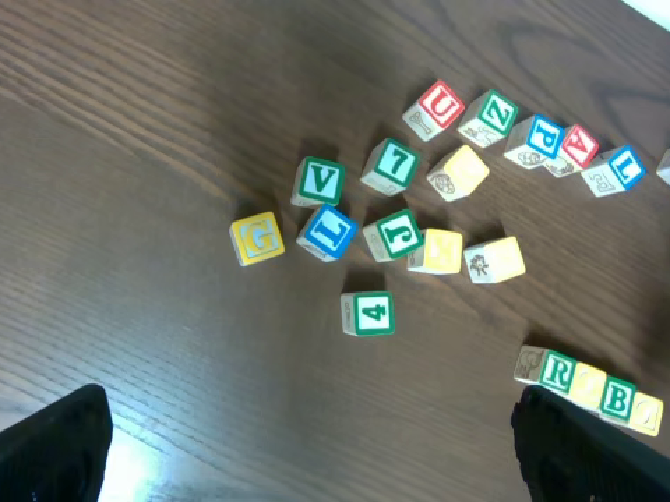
Input: Filling the blank in 'the block at pixel 459,173 is to the ___ of the blue-lettered cube at pixel 325,237', which word makes it false, left or right?
A. left B. right
Output: A
Input: Suppose the blue-lettered cube at pixel 325,237 stays put and the block at pixel 459,173 is blown away from it. Would the block at pixel 459,173 drift to the right in the photo?
A. no B. yes
Output: B
